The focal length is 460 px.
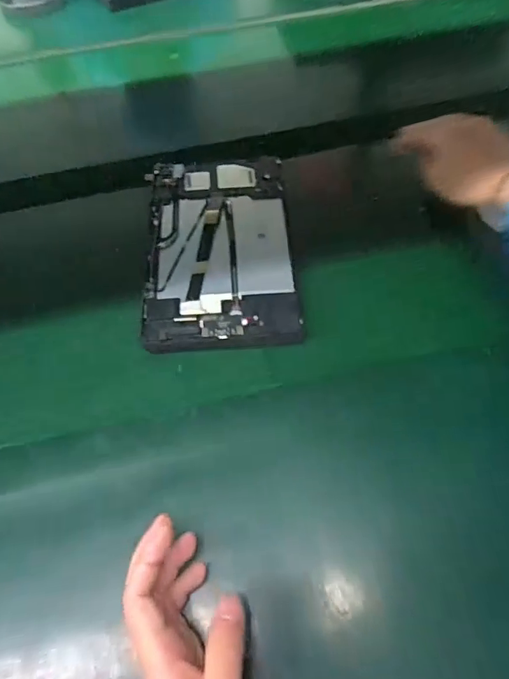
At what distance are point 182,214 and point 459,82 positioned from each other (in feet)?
2.220

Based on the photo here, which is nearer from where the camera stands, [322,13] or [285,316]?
[285,316]

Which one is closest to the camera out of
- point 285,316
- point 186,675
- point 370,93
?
point 186,675

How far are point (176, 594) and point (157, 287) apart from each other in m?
0.257

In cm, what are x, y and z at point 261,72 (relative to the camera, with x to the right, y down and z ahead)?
(1.3, -52.9, 87.6)

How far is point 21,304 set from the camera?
2.248 feet

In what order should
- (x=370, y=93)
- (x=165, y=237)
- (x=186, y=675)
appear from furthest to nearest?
(x=370, y=93)
(x=165, y=237)
(x=186, y=675)

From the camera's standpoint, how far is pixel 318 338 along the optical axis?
0.441 metres

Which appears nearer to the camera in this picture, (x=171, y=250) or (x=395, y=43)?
(x=171, y=250)

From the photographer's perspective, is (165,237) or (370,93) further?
(370,93)

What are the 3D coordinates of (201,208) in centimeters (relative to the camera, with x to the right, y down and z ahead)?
(-5.9, -14.6, 49.8)

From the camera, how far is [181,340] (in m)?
0.418

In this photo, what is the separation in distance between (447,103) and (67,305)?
0.798 metres

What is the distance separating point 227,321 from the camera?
42.6 centimetres

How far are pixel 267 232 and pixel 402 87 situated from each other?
0.624m

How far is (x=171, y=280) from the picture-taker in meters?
0.452

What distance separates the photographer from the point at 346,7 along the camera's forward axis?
0.809 meters

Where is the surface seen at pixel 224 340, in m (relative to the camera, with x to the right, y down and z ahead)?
(-0.028, 0.000, 0.420)

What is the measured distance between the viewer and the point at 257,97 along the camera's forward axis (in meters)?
0.901

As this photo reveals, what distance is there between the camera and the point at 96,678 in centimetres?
32.1

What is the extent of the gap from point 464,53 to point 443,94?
7.3 centimetres

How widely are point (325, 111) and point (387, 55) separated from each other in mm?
150

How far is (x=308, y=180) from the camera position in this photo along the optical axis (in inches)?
21.18
